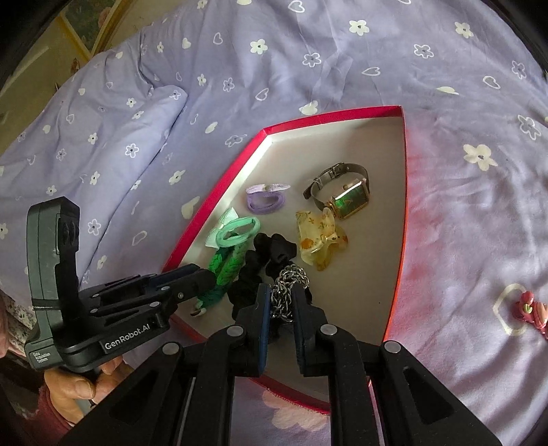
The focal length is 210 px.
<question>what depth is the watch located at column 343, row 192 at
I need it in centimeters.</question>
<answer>15.4 cm</answer>
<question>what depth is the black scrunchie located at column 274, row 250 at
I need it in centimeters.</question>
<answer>14.9 cm</answer>
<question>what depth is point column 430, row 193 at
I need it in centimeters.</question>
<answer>14.0 cm</answer>
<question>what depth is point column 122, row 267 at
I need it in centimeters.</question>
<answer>29.2 cm</answer>
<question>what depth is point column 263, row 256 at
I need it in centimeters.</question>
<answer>15.9 cm</answer>
